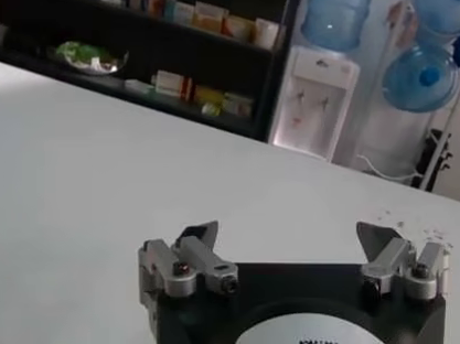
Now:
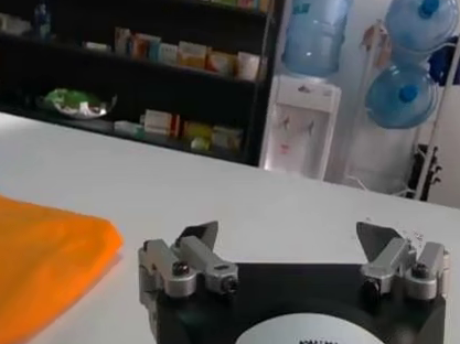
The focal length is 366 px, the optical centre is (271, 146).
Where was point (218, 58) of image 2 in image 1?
[235, 23]
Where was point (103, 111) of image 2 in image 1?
[114, 68]
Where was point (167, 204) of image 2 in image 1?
[183, 180]
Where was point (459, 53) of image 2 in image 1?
out of view
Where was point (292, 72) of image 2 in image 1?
[311, 44]
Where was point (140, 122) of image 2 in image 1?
[151, 83]
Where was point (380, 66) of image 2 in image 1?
[402, 46]
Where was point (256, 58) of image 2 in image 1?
[275, 27]
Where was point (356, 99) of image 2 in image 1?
[373, 77]
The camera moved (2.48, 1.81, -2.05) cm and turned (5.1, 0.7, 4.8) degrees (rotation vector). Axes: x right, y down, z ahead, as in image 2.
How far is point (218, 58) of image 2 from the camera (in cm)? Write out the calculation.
In image 1: (235, 23)
Lens distortion: small
Without the rotation = (235, 23) rotated by (-5.1, -0.7, -4.8) degrees = (223, 62)
Parallax in x = 223 − 218 = 5 px, too small to triangulate
Estimated depth ≈ 181.3 cm
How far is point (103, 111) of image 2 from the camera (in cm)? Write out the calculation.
In image 1: (114, 68)
Lens distortion: small
Without the rotation = (114, 68) rotated by (-5.1, -0.7, -4.8) degrees = (106, 115)
Parallax in y = 115 − 111 = 4 px, too small to triangulate
Estimated depth ≈ 192.2 cm
